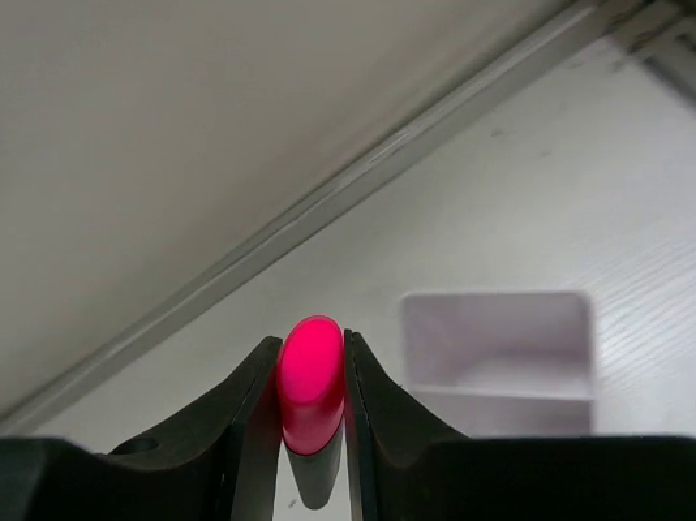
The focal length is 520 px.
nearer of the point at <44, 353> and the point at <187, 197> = the point at <187, 197>
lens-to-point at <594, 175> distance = 39 centimeters
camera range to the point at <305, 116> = 43 centimeters
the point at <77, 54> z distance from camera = 31 centimeters
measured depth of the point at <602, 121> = 41 centimeters
